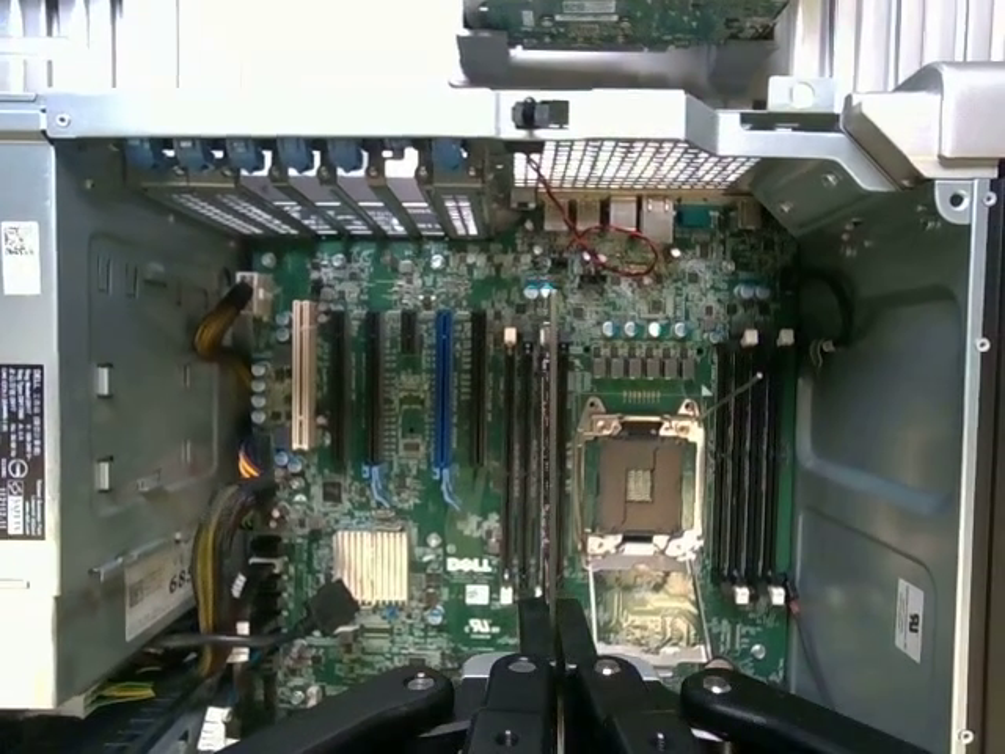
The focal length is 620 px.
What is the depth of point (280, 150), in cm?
24.3
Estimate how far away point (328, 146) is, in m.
0.242
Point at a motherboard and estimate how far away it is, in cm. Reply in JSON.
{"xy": [500, 420], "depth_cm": 36.8}
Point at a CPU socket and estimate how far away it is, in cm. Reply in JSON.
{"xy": [639, 464], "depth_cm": 36.7}
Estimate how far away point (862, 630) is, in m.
0.293
